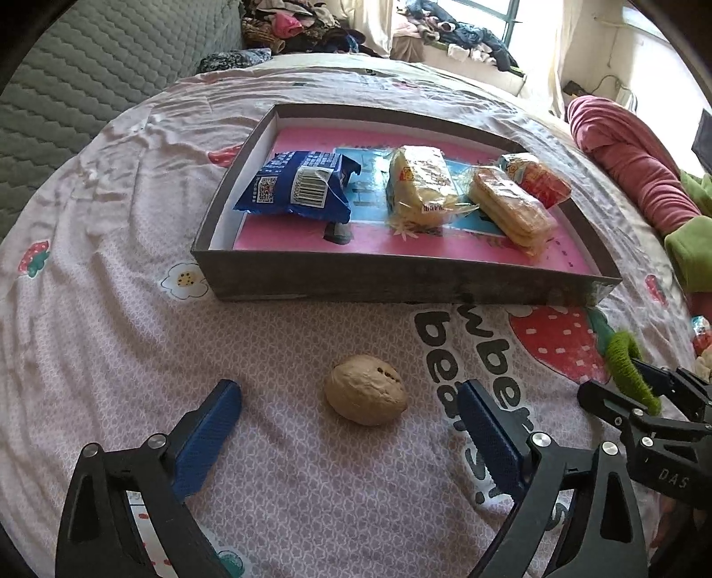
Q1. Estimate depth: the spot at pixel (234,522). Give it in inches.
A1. Roughly 3.0in from the viewpoint.

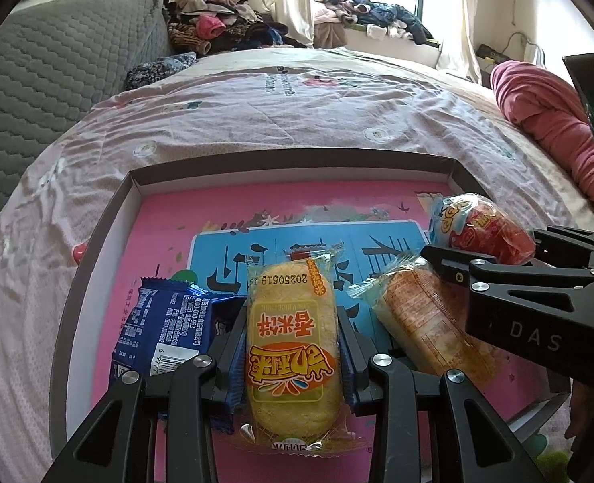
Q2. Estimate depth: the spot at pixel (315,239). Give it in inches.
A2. Roughly 6.6in from the viewpoint.

